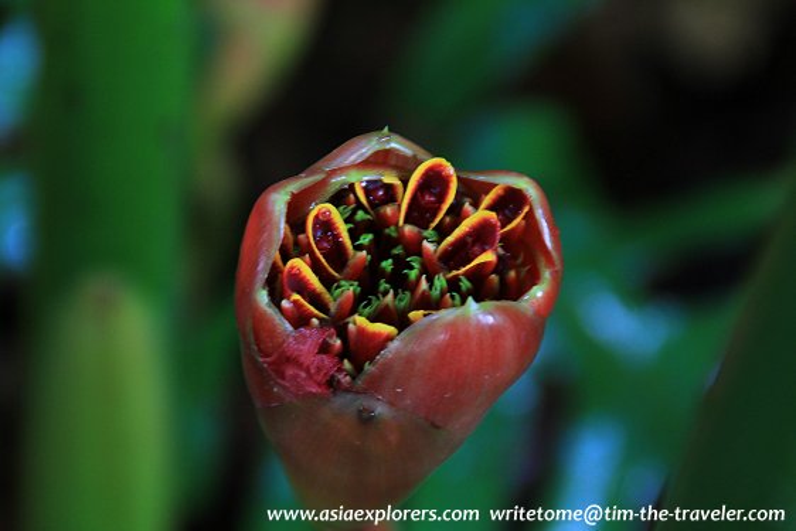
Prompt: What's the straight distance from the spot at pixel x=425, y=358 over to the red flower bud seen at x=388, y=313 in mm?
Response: 12 millimeters.

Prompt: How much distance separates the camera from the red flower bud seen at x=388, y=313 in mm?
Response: 293 millimeters.

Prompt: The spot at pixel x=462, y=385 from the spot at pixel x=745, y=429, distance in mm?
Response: 50 millimeters.

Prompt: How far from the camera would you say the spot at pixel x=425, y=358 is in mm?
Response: 286 millimeters.

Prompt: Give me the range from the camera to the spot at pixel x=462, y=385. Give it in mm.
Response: 295 millimeters.

